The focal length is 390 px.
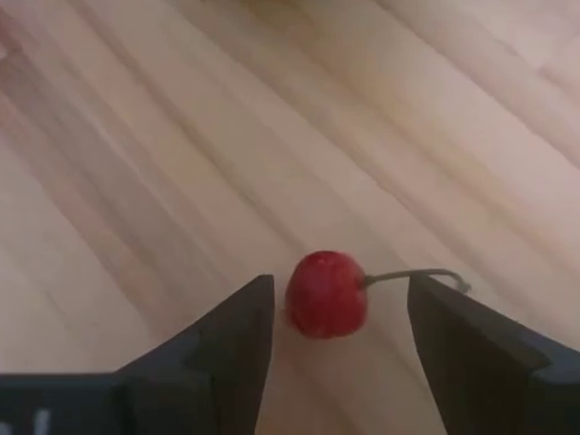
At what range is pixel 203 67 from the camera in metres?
0.148

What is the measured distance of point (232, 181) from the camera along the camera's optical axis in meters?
0.136

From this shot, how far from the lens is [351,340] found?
0.121 m

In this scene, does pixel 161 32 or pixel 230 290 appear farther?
pixel 161 32

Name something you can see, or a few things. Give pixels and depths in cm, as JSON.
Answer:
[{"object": "small red cherry", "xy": [325, 293], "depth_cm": 11.2}]

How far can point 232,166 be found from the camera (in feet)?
0.451

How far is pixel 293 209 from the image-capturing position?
0.133m

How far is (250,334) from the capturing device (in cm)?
7.7

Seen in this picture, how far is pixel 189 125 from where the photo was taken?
14.2 cm

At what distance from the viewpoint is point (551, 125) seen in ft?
0.457

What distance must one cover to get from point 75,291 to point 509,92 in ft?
0.549

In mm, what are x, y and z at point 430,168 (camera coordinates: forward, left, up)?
(136, -50, 17)

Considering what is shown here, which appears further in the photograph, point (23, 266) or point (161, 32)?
point (161, 32)

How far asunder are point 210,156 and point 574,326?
0.437ft

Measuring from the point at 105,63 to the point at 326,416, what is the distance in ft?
0.478

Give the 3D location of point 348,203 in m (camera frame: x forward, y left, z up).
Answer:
(0.133, -0.020, 0.005)

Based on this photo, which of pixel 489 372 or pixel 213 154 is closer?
pixel 489 372

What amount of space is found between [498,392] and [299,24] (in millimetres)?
141
